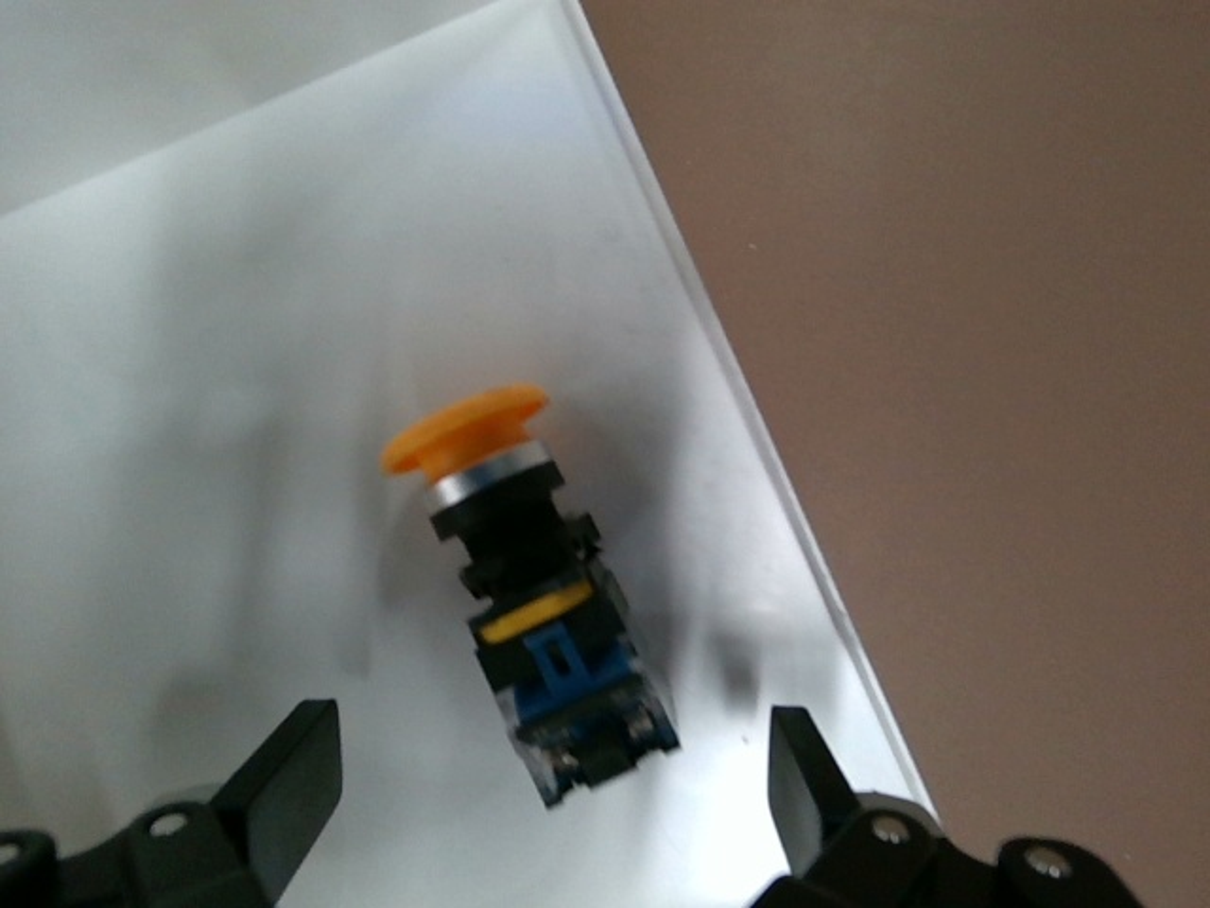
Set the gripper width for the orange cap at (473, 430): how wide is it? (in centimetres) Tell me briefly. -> The orange cap at (473, 430) has a width of 1.3 centimetres.
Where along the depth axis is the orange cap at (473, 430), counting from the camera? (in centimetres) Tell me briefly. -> The estimated depth of the orange cap at (473, 430) from the camera is 15.2 centimetres.
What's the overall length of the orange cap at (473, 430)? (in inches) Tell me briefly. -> Measured end to end, the orange cap at (473, 430) is approximately 1.5 inches.
